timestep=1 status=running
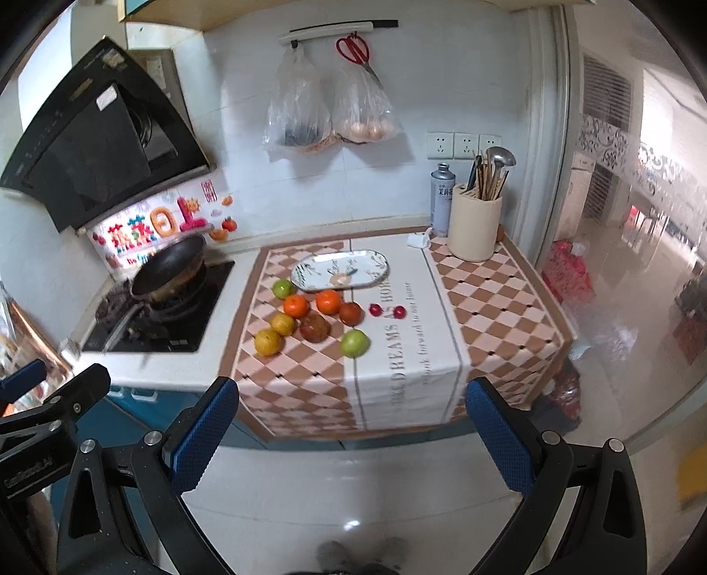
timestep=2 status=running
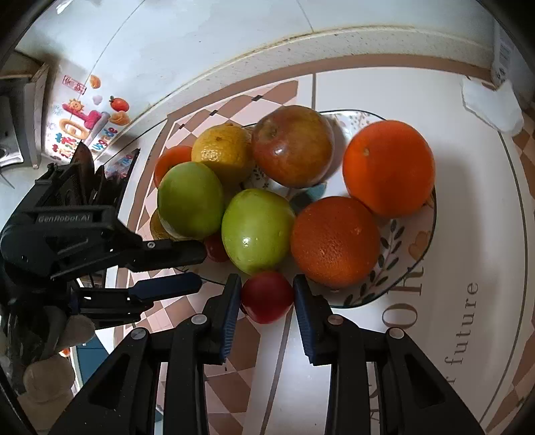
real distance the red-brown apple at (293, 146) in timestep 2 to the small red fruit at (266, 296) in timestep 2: 3.7 inches
